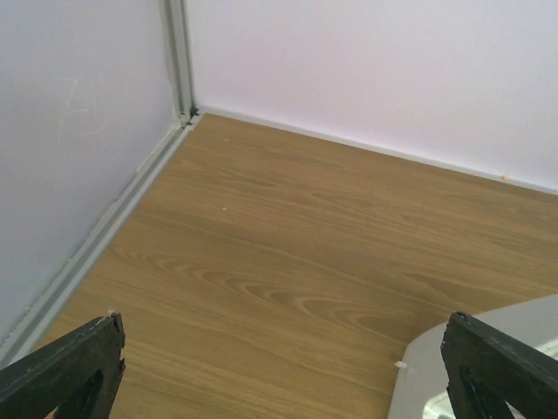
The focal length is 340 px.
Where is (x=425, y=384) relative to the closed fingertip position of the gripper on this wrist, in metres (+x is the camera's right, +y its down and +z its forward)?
(0.118, 0.103, 0.176)

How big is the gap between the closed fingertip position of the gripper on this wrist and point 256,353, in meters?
0.256

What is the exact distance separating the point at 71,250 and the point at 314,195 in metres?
0.309

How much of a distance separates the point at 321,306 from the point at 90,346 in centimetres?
30.7

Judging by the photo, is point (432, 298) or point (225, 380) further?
point (432, 298)

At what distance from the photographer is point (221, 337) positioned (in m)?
0.336

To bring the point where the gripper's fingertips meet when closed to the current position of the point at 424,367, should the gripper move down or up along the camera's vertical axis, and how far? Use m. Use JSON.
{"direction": "down", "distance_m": 0.097}

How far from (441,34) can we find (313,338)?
0.398 metres

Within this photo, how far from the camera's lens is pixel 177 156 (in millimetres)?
499

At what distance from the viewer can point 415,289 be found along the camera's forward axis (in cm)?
39.0

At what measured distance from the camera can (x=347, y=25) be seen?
448mm

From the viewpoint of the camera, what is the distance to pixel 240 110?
0.591 meters

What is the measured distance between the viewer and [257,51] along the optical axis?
505 mm

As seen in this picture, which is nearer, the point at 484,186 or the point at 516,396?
the point at 516,396

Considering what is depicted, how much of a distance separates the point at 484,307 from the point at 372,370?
15.8 centimetres

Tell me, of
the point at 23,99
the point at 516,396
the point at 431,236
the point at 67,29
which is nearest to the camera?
the point at 516,396

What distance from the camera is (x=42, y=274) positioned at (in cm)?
36.7

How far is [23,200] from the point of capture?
0.326m

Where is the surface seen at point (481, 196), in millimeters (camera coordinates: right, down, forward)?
(301, -24, 501)

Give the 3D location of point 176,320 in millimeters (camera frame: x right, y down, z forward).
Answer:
(-102, 108, 344)

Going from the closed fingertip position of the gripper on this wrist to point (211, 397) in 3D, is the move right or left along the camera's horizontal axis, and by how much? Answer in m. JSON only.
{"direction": "left", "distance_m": 0.060}

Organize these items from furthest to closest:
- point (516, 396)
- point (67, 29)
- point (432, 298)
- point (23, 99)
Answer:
point (432, 298) → point (67, 29) → point (23, 99) → point (516, 396)

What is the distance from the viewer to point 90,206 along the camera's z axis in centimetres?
42.0

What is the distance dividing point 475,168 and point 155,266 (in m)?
0.508

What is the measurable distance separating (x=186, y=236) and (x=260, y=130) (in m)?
0.233

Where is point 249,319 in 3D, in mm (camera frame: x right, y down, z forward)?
(-29, 109, 351)

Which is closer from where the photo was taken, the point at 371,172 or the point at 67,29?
the point at 67,29
